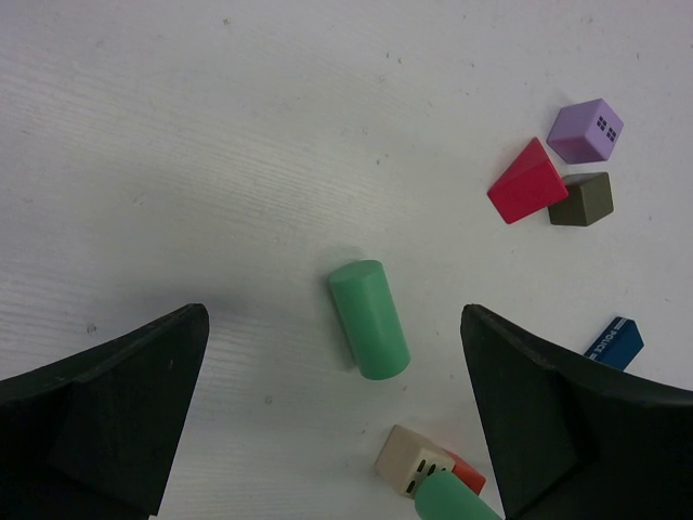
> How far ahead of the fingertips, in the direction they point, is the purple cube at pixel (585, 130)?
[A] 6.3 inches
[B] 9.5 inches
A
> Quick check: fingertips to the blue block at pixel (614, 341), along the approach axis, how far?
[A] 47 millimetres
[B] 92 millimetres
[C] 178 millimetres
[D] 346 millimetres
B
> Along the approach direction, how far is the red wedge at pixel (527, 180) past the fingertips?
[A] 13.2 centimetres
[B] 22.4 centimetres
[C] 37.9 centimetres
A
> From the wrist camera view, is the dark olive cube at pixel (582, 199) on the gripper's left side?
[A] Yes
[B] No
B
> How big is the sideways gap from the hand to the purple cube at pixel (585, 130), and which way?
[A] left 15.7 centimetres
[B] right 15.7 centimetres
B
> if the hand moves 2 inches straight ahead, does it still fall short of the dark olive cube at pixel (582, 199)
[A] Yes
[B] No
A
